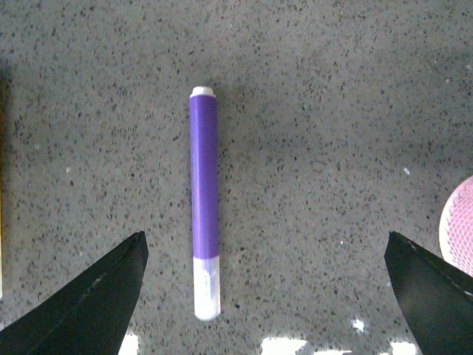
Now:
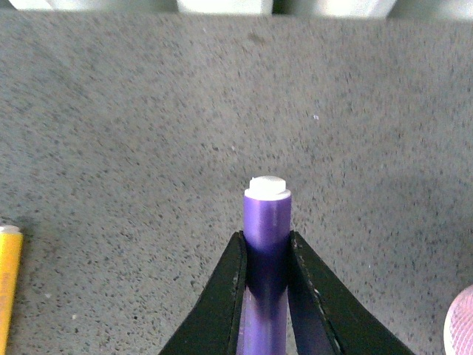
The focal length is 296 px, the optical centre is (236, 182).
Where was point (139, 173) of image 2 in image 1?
[132, 14]
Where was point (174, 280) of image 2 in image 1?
[173, 140]
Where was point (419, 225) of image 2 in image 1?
[446, 104]
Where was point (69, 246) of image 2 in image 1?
[56, 95]
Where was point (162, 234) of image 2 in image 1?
[160, 90]
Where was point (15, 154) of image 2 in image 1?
out of view
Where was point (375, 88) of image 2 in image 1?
out of view
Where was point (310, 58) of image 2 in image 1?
out of view
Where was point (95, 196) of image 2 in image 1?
[81, 39]
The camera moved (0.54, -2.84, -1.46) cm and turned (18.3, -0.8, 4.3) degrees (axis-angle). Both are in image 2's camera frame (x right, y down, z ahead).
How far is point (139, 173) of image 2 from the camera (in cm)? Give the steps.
In image 1: (132, 14)
Lens distortion: small
Without the rotation = (132, 14) rotated by (-18.3, 0.8, -4.3) degrees = (140, 130)
Disparity in y = 130 − 173 = -43 px
Pixels from centre = 130 − 182 = -52 px
Depth = (focal length × move down − pixels from centre × move ahead) / disparity = (296 × (-2.84) − (-52) × (-1.46)) / (-43) = (-840.64 − 75.92) / (-43) = -916.56 / (-43) = 21.3 cm
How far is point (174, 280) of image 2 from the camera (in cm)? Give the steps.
In image 1: (173, 140)
Lens distortion: small
Without the rotation = (173, 140) rotated by (-18.3, 0.8, -4.3) degrees = (177, 240)
Disparity in y = 240 − 280 = -40 px
Pixels from centre = 240 − 182 = 58 px
Depth = (focal length × move down − pixels from centre × move ahead) / disparity = (296 × (-2.84) − 58 × (-1.46)) / (-40) = (-840.64 − (-84.68)) / (-40) = -755.96 / (-40) = 18.9 cm
